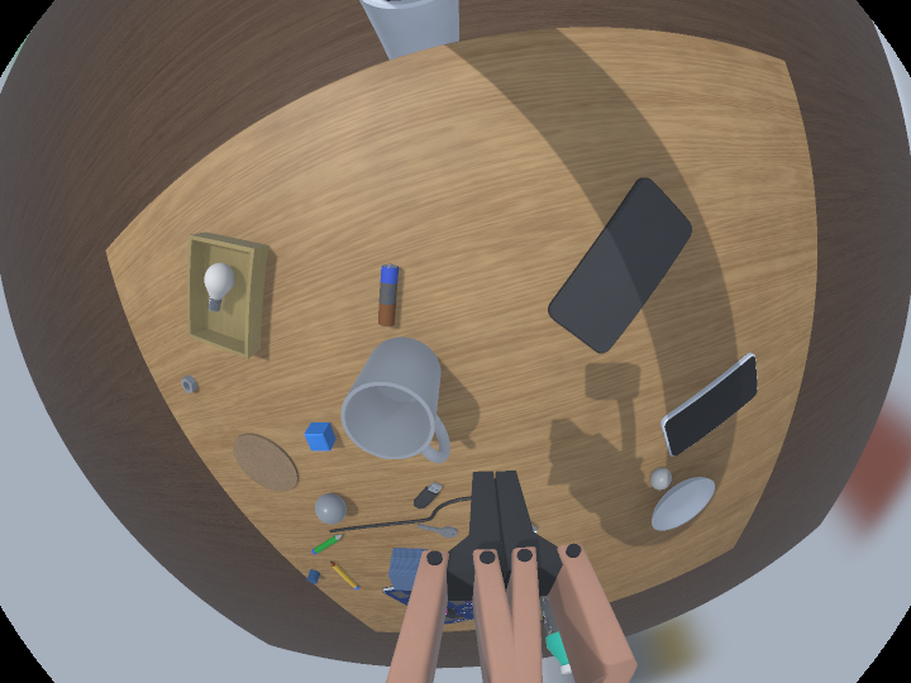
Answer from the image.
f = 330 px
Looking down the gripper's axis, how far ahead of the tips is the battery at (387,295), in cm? I'd say 16.2 centimeters.
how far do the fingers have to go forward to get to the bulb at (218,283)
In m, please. About 0.145 meters along the axis.
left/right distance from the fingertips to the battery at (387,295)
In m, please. Close to 0.071 meters left.
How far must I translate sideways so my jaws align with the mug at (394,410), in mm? It comes to 73 millimeters left.
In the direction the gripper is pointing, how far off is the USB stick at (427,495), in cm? Close to 16.7 centimeters.
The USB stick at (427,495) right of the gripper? no
